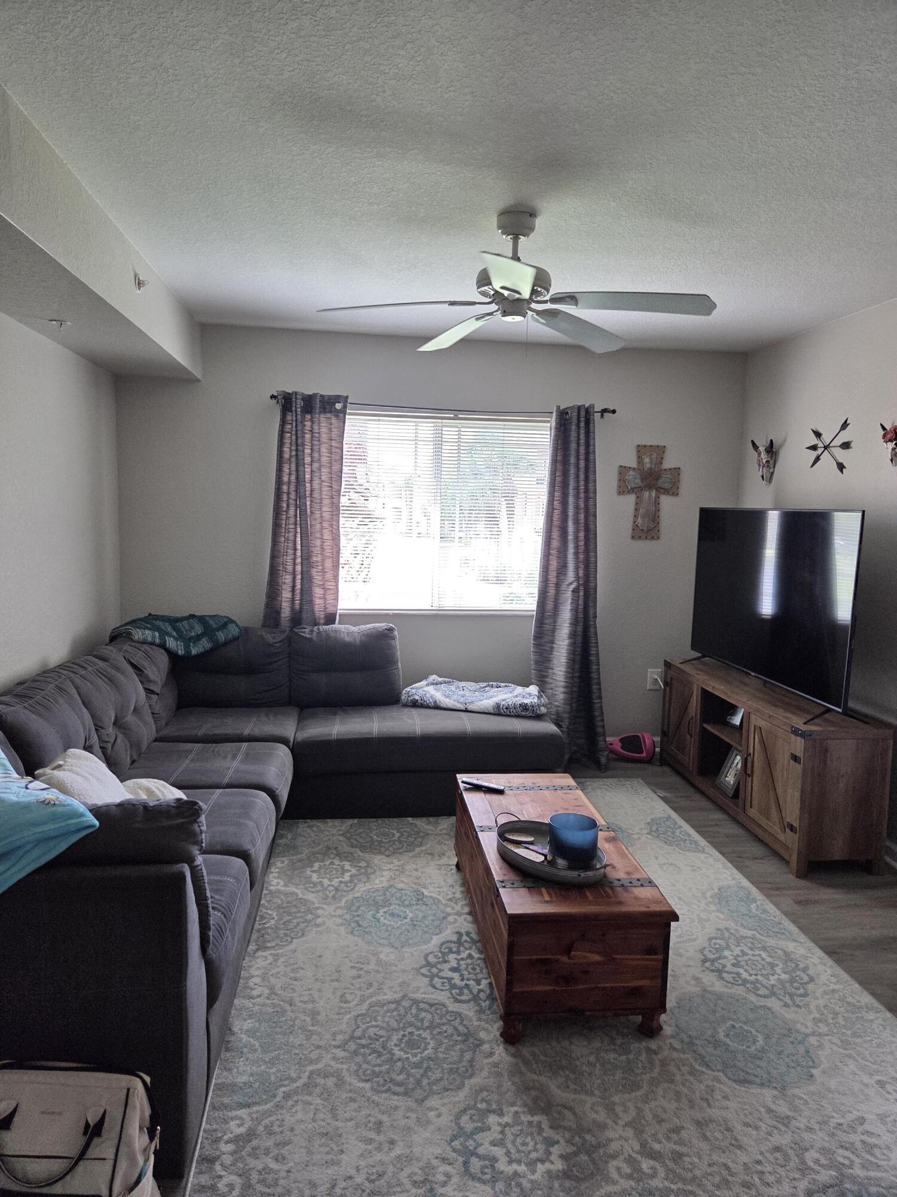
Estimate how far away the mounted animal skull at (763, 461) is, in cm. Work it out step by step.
Opposite edges: (755, 441), (767, 485)
Physical size ≈ 25.6 cm
Apparent size = √((767 − 755)² + (485 − 441)²) = 46 px
Focal length ≈ 790 px
Distance from the camera = focal length × physical size / apparent size = 790 × 25.6 / 46 = 439.7 cm
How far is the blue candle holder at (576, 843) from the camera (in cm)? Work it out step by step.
Opposite edges: (575, 813), (575, 868)
Physical size ≈ 17.7 cm
Apparent size = 868 − 813 = 55 px
Distance from the camera = focal length × physical size / apparent size = 790 × 17.7 / 55 = 254.2 cm
